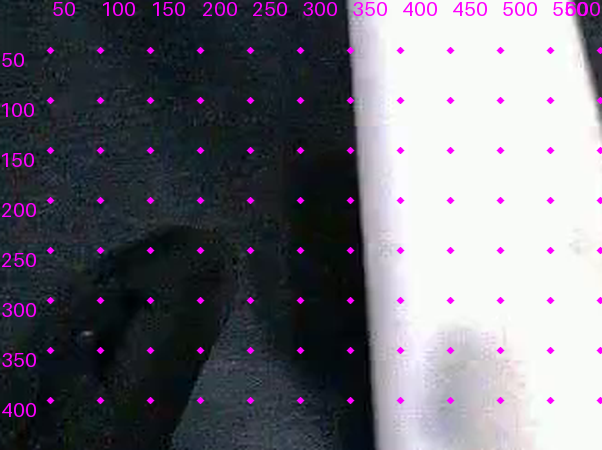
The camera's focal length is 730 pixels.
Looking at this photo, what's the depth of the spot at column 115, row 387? Around 7.4 cm
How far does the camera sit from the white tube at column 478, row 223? Around 8.2 cm
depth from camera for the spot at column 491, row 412 Around 7.6 cm
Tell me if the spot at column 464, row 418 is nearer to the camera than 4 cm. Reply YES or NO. NO
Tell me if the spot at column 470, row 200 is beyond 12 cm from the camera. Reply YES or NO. NO
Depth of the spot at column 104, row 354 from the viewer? Around 7.3 cm
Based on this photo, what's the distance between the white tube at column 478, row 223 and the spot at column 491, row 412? Around 2.1 cm
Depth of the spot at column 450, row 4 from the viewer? Around 8.9 cm
